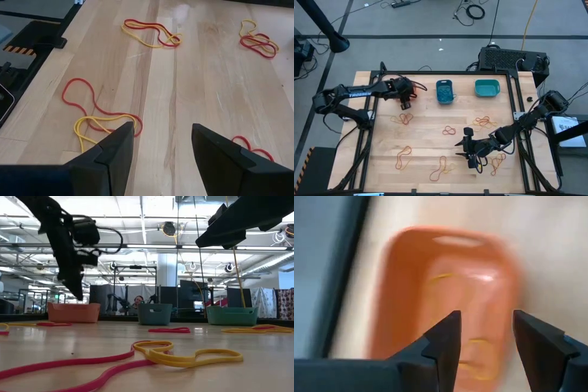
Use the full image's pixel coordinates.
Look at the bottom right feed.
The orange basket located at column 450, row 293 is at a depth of 189 millimeters.
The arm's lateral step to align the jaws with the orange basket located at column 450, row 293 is 29 millimeters left.
